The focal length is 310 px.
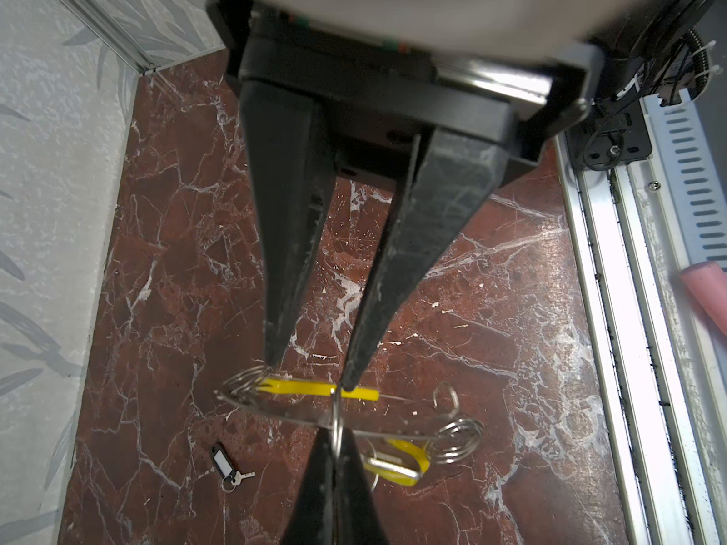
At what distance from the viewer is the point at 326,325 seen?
397mm

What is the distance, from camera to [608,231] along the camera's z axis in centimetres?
35.3

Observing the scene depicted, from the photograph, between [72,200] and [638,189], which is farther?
[72,200]

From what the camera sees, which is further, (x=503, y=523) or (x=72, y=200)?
(x=72, y=200)

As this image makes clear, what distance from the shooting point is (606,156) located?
0.359 meters

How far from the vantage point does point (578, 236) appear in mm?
358

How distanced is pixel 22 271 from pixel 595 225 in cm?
78.0

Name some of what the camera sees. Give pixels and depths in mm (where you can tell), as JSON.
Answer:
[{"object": "black-fobbed key", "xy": [227, 467], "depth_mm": 380}, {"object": "yellow-tagged key", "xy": [395, 470]}]

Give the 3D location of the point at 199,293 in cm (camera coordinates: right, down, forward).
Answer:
(-25.4, 3.0, 45.1)

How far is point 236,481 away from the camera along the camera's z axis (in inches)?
14.79

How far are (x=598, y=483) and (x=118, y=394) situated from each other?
615 millimetres

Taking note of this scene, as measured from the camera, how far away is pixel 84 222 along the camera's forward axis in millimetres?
513

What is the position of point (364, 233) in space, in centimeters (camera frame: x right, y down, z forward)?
(-0.1, -5.0, 41.3)

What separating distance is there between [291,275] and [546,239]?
0.356 m

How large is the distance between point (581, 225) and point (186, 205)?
55.9 cm

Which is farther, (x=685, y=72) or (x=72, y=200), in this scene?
(x=72, y=200)

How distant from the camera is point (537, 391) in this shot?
334 mm

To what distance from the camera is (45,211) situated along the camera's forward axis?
18.05 inches
